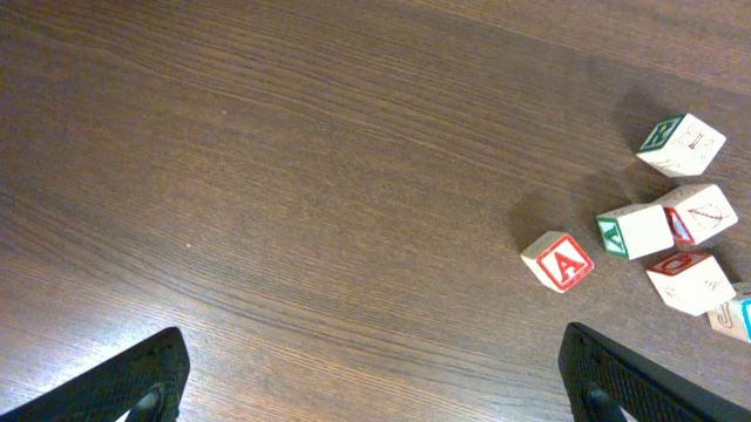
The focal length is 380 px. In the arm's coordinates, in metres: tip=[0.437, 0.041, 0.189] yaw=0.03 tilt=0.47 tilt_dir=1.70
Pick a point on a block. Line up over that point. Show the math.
Block: at (682, 145)
Where the gripper would land: (388, 260)
Error right in the image ≈ 0.195 m
Error up in the image ≈ 0.082 m
Image right, in the arm's axes = (cos(yaw), sin(yaw)) = (cos(0.03), sin(0.03)) = (1.000, 0.030)
Image up, in the arm's axes = (-sin(yaw), cos(yaw)) = (-0.030, 1.000)
Move = error right * image right + error up * image up = 0.195 * (1.000, 0.030) + 0.082 * (-0.030, 1.000) = (0.193, 0.088) m
New position = tip + move = (0.437, 0.041) + (0.193, 0.088) = (0.630, 0.129) m
Length of the move = sqrt(0.193^2 + 0.088^2) = 0.212 m
Lined up already (within 0.02 m)? 0.212 >= 0.02, so no
